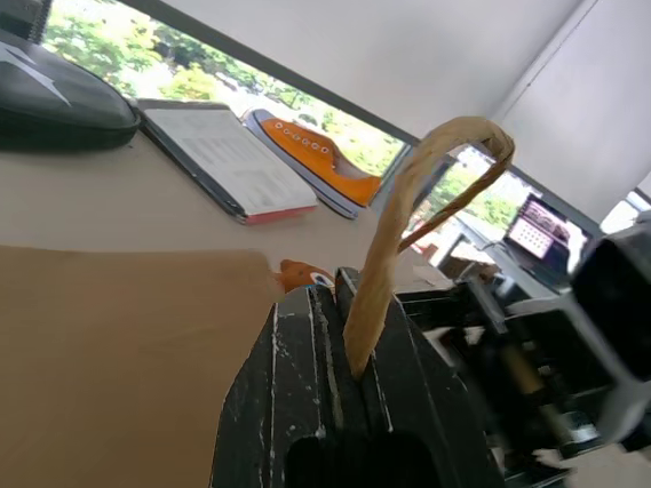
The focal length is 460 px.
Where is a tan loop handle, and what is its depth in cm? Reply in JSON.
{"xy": [367, 314], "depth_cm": 6.6}
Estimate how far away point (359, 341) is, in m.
0.07
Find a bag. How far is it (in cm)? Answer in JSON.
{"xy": [47, 111], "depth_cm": 39.1}
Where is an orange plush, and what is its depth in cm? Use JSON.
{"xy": [296, 274], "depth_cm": 42.7}
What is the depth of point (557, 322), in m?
0.18
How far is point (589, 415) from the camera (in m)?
0.17
